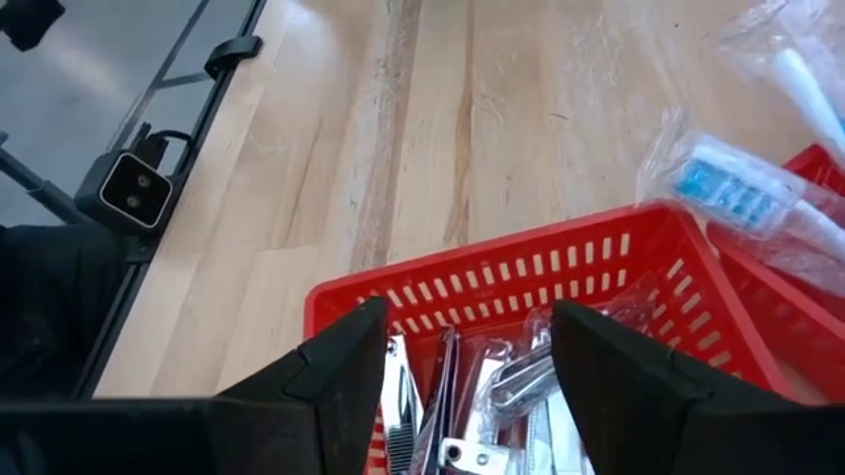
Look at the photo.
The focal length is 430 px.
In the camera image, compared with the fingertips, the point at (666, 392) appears lower.
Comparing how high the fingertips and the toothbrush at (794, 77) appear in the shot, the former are lower.
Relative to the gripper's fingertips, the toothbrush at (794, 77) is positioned 11.6 centimeters right, 5.7 centimeters up and 6.1 centimeters forward.
